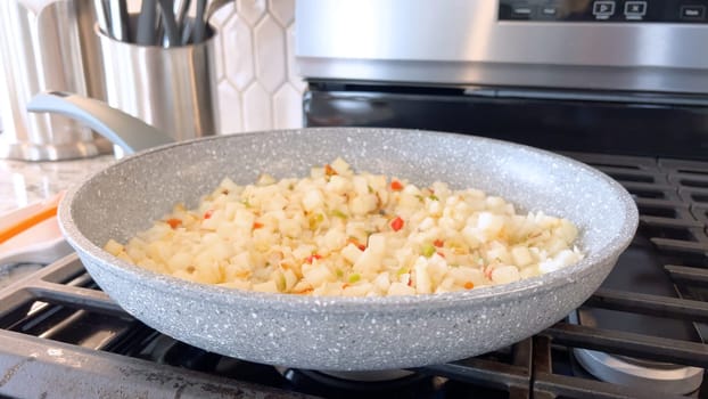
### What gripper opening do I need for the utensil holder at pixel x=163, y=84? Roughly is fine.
12 cm

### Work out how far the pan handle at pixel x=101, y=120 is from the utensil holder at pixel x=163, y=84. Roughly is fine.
17 cm

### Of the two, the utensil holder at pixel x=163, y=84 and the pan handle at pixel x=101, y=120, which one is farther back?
the utensil holder

